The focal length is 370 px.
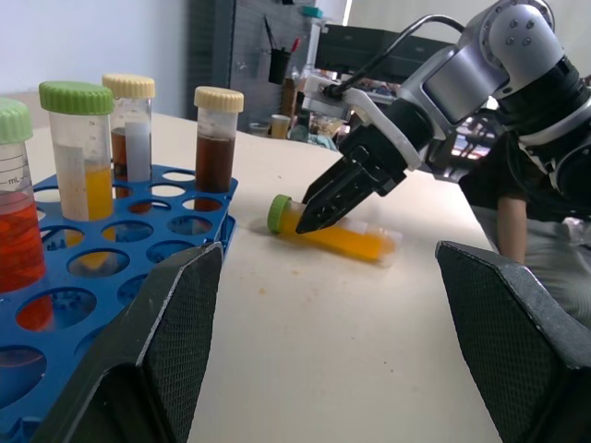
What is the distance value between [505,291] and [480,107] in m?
0.260

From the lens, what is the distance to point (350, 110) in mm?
299

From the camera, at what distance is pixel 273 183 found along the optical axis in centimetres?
44.5

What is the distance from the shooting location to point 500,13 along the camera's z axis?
260 millimetres

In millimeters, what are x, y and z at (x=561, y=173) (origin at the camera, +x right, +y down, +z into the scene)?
(222, -40, 300)

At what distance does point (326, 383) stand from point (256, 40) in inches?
47.71

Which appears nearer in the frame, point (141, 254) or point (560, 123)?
point (141, 254)

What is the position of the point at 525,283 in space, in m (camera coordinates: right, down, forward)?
(0.044, 0.012, 0.070)

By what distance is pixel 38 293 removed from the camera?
15.4 centimetres

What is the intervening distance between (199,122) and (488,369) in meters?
0.248

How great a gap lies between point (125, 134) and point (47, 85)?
0.079m

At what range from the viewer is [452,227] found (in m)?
0.420

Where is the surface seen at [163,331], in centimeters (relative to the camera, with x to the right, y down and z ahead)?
(-2.3, 1.9, 6.3)

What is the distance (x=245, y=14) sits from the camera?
107.2 cm

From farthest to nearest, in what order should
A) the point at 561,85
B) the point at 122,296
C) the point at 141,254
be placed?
the point at 561,85
the point at 141,254
the point at 122,296

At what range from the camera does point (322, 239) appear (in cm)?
31.8

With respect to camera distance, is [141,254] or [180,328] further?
[141,254]

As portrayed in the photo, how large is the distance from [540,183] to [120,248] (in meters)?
0.352

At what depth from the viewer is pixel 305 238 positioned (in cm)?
32.7

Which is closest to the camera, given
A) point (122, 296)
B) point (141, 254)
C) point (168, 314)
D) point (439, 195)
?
point (168, 314)

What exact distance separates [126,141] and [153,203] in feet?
0.167

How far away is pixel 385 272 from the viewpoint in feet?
0.988

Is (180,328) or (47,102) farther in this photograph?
(47,102)
